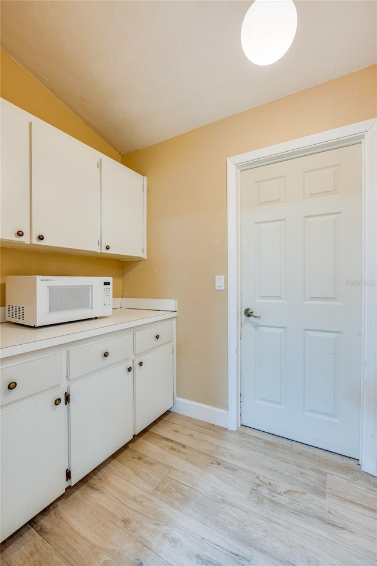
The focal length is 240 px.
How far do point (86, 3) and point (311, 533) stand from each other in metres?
2.82

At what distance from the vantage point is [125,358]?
5.12 ft

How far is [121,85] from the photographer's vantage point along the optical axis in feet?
5.48

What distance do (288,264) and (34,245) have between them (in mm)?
1644

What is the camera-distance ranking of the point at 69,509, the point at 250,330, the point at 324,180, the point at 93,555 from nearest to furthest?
the point at 93,555
the point at 69,509
the point at 324,180
the point at 250,330

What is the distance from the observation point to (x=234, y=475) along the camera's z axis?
55.2 inches

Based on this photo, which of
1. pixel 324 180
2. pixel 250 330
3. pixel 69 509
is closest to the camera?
pixel 69 509

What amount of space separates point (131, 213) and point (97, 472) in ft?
6.03

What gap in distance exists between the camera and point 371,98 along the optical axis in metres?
1.37

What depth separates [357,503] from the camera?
1223mm

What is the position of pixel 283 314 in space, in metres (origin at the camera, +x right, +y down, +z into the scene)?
(0.67, 0.22, 1.71)

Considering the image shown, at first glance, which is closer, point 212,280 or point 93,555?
point 93,555

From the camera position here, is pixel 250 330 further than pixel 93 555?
Yes

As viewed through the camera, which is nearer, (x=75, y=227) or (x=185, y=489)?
(x=185, y=489)

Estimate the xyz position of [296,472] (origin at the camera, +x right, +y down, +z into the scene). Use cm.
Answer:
(64, 113, 143)

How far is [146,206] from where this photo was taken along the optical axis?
2197mm

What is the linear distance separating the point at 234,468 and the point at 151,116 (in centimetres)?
255

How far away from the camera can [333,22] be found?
1226 millimetres

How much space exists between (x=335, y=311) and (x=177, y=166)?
165cm

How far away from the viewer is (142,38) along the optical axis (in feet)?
4.57

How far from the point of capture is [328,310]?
1564 millimetres

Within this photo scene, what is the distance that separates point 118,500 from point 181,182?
215 centimetres

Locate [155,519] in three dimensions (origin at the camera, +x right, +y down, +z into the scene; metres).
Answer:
(-0.16, 1.14, 1.15)
